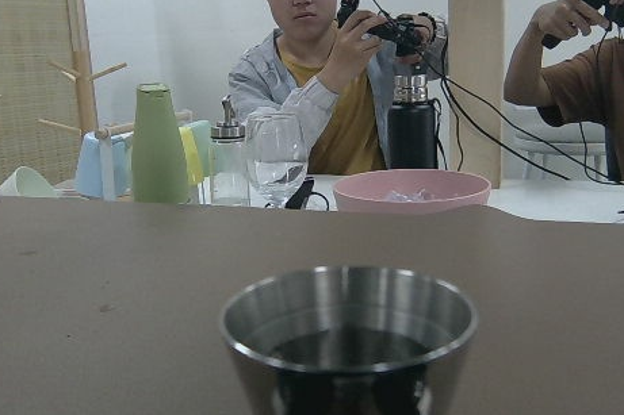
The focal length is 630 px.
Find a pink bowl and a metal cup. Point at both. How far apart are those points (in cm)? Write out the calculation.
Pink bowl: at (397, 187), depth: about 87.9 cm
Metal cup: at (347, 353), depth: about 13.7 cm
Difference across the image: about 11.9 cm
Depth difference = 87.9 - 13.7 = 74.2 cm
Total distance = sqrt(difference across the image^2 + depth difference^2) = sqrt(11.9^2 + 74.2^2) = 75.1 cm
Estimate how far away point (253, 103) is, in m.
1.493
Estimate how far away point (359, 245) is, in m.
0.535
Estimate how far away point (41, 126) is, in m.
1.920
